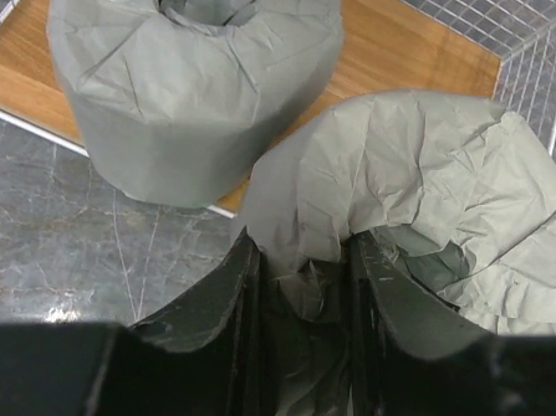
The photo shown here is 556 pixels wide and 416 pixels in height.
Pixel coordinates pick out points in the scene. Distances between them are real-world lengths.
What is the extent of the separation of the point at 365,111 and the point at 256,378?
7.1cm

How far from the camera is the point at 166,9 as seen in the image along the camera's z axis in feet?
0.573

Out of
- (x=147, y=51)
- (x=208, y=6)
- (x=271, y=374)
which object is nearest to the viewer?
(x=271, y=374)

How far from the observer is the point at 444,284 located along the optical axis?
0.434ft

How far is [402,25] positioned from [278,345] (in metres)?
0.283

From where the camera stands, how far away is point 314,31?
7.18 inches

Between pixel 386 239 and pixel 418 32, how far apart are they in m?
0.249

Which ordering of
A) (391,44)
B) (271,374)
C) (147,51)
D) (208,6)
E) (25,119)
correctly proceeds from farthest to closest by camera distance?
(391,44) → (25,119) → (208,6) → (147,51) → (271,374)

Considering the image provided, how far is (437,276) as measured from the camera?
13.3cm

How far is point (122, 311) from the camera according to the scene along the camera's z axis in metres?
0.262

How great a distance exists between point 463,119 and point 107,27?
4.54 inches

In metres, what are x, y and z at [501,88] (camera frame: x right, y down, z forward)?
(0.161, -0.086, 0.333)

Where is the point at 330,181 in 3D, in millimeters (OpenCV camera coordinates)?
(13, -7, 123)

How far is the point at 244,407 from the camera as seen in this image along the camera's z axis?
82mm

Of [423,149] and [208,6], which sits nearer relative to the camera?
[423,149]

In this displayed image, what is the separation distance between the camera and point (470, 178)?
0.125m

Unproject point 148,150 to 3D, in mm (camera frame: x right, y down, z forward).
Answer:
(-50, -23, 194)

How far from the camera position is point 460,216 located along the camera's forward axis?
12.6cm

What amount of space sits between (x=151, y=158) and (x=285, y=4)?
3.22 inches

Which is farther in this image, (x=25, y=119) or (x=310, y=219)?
(x=25, y=119)

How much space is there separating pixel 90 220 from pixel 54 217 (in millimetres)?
18

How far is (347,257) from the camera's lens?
0.121m

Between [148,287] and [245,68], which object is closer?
[245,68]
